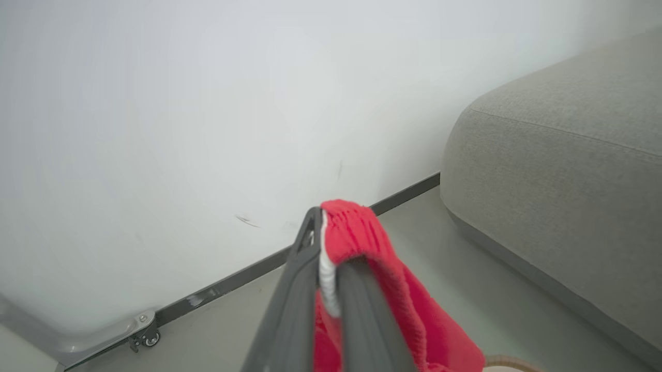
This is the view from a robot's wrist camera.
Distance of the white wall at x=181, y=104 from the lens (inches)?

Approximately 17.8 inches

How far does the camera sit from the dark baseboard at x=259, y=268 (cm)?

Approximately 67.6 centimeters

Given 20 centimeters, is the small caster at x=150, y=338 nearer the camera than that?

No

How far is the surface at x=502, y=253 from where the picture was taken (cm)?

Approximately 48.5 centimeters

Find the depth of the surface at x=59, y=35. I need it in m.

Approximately 0.348 meters

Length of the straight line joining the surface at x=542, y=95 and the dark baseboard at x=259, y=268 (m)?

Approximately 0.695 meters

